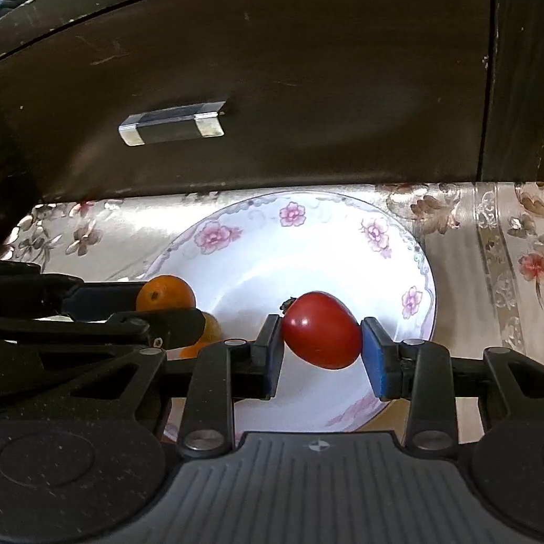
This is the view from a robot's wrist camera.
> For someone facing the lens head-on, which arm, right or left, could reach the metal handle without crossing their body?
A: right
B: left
A
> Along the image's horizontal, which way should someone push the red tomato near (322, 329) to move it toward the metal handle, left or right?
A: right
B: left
B
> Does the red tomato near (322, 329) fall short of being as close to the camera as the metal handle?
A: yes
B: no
B
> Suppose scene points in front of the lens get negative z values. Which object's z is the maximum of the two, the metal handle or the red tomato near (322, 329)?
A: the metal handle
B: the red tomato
B
